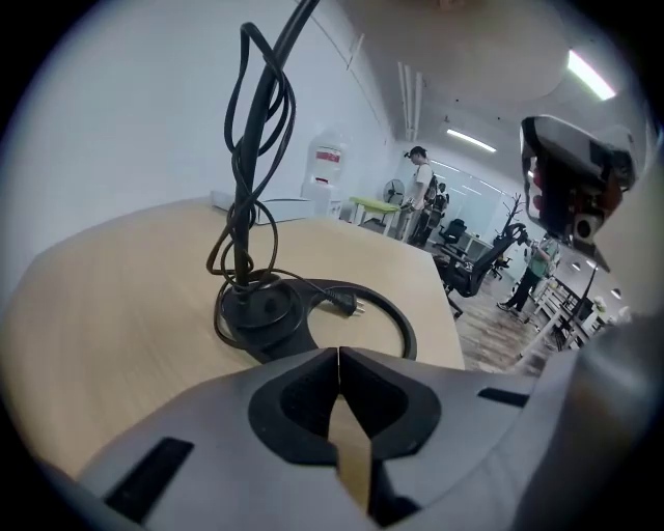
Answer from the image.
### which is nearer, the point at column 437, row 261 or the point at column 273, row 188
point at column 273, row 188

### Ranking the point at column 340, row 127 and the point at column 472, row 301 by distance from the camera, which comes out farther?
point at column 472, row 301

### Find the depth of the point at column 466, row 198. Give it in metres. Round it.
3.3

